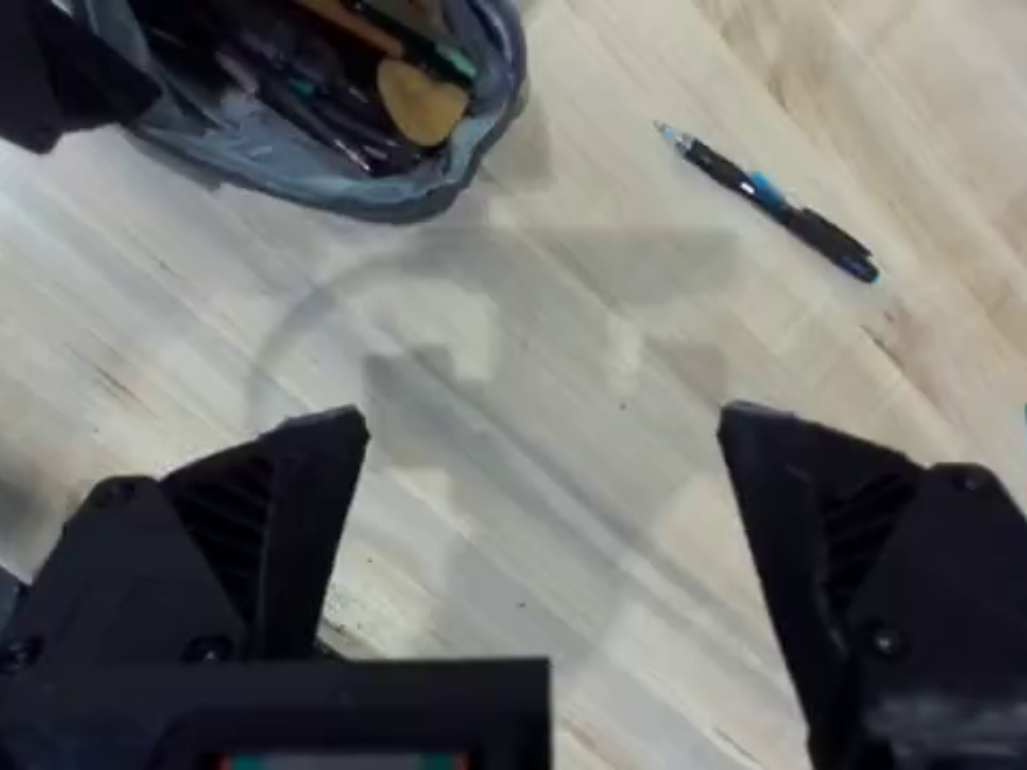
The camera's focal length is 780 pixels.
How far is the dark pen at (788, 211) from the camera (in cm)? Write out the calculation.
True span ≈ 14.2 cm
Endpoints: (665, 125), (879, 275)
Span in the image = √((879 - 665)² + (275 - 125)²) = 261 px
Distance = focal length · true span / span in the image = 780 · 14.2 / 261 = 42.4 cm
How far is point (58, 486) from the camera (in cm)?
39.7
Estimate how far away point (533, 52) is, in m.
0.383
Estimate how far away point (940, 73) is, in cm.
41.2
